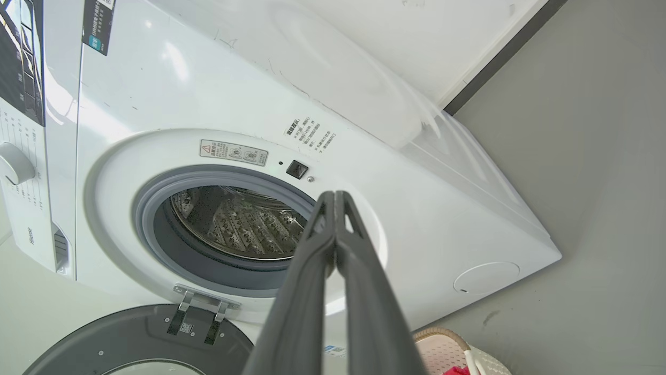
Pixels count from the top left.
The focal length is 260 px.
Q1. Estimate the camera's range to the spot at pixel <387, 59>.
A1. ~79.5 centimeters

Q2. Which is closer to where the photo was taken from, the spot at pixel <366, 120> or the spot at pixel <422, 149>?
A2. the spot at pixel <366, 120>

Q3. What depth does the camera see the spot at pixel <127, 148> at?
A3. ~32.0 centimeters

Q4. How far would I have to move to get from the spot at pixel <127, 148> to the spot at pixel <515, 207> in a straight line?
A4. ~61.1 centimeters

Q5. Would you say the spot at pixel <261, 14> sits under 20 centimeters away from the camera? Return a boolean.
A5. false

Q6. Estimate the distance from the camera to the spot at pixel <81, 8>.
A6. ~21.2 centimeters

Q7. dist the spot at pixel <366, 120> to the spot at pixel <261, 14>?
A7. ~22.9 centimeters

